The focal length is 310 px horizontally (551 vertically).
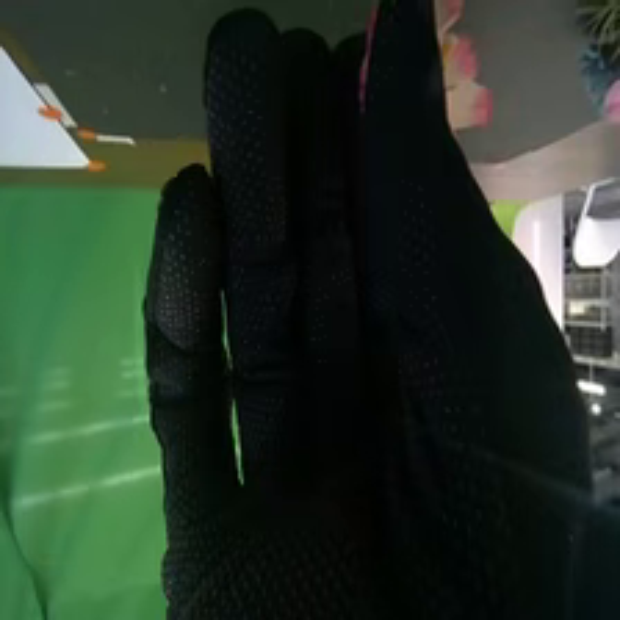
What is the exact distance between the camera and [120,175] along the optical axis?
318mm

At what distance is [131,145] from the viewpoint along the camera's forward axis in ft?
0.860

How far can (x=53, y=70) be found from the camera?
177 millimetres

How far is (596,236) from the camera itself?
1912mm

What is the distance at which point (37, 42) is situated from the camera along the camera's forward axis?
16.0 cm

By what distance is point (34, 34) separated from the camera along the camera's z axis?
0.156 m

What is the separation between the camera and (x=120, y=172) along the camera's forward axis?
0.309 meters
